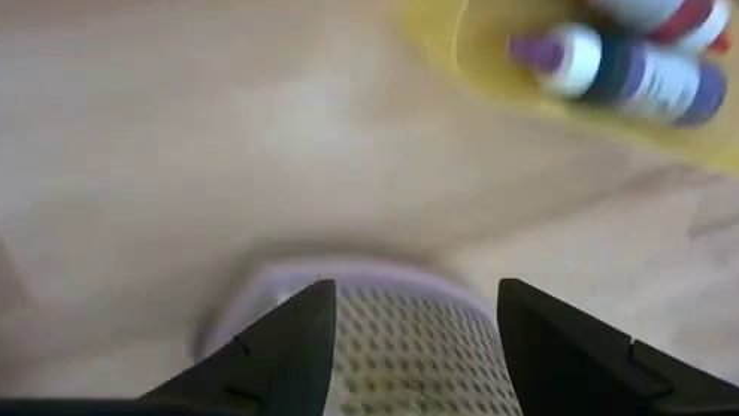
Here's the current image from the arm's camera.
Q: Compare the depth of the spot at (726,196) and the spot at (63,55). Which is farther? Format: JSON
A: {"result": "spot at (726,196)"}
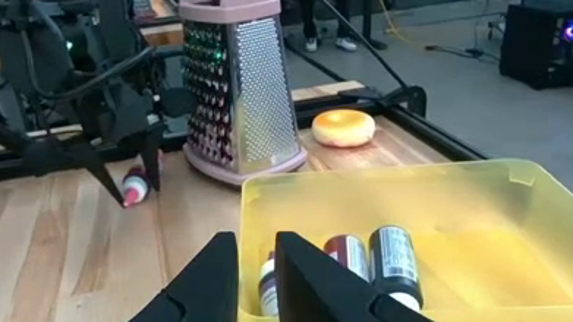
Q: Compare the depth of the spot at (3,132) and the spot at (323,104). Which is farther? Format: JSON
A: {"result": "spot at (323,104)"}
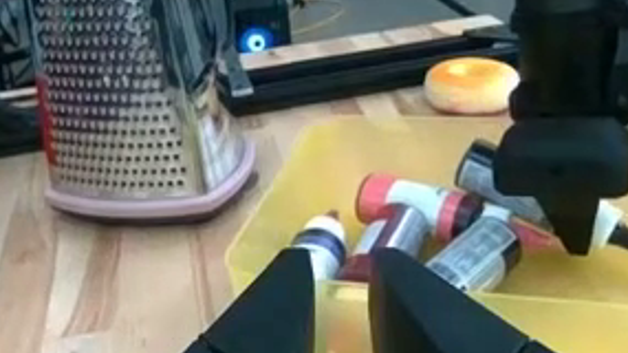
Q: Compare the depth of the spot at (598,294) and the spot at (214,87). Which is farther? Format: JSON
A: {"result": "spot at (214,87)"}
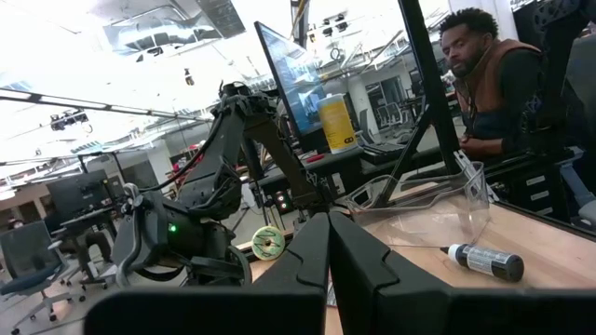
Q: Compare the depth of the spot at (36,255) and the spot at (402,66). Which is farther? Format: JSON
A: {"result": "spot at (402,66)"}
